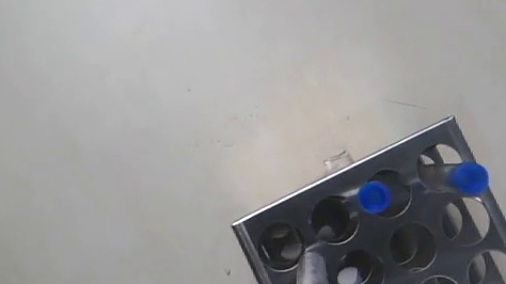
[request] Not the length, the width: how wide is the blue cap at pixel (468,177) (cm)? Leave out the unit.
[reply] 1.5
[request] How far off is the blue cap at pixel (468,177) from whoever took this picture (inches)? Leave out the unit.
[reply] 7.6
